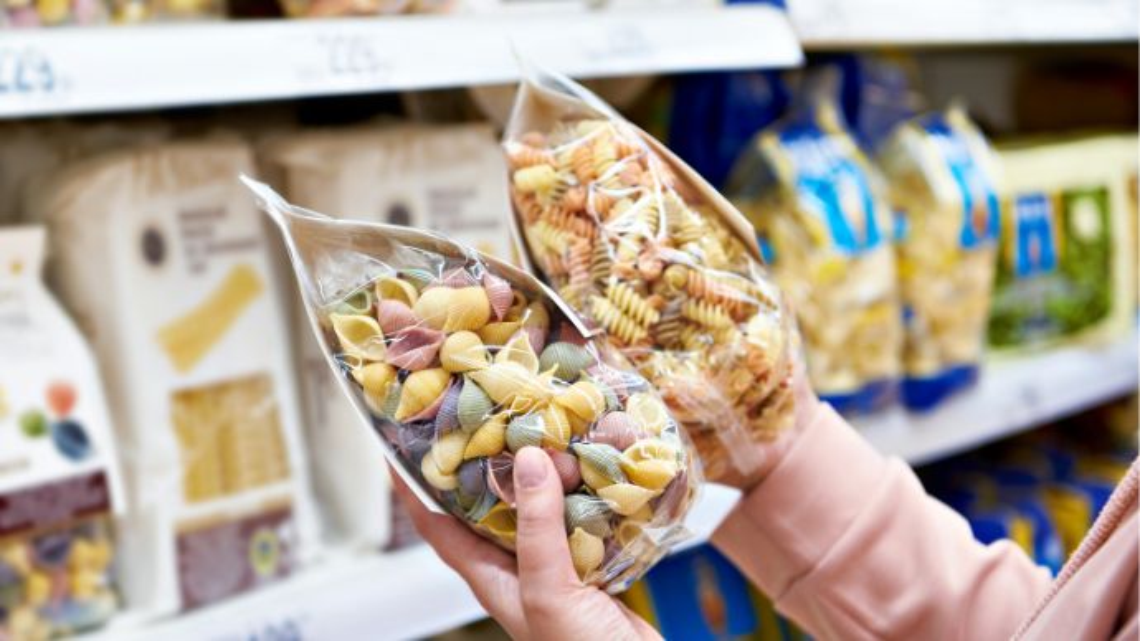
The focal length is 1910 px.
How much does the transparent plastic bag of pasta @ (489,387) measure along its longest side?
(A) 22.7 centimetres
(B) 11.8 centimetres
(A)
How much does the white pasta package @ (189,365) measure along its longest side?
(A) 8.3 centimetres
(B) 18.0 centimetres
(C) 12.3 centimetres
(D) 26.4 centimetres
(D)
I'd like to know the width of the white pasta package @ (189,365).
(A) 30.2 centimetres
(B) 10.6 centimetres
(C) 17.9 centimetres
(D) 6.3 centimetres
(B)
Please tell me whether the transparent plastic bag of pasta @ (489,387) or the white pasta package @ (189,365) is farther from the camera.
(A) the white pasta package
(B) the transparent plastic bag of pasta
(A)
